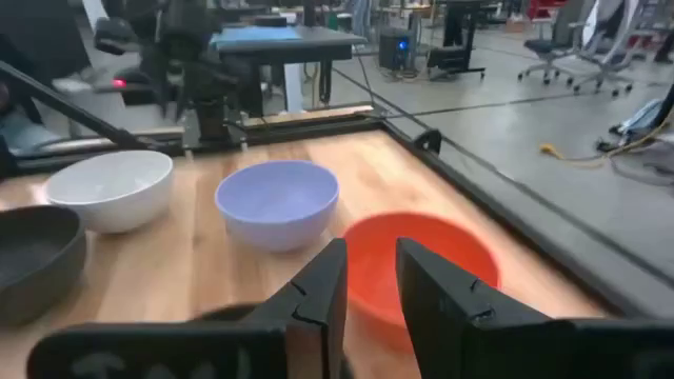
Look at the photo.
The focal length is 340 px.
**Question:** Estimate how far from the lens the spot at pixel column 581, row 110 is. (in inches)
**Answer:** 136.0 in

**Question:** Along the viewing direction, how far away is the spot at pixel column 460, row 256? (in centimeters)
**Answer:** 35.6 cm

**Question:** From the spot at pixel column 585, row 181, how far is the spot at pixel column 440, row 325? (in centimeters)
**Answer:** 272.1 cm

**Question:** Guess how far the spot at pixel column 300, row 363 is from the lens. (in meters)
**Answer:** 0.042 m

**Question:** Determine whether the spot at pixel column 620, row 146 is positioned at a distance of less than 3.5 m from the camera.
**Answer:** yep

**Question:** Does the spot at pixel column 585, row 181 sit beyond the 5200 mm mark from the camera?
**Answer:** nope

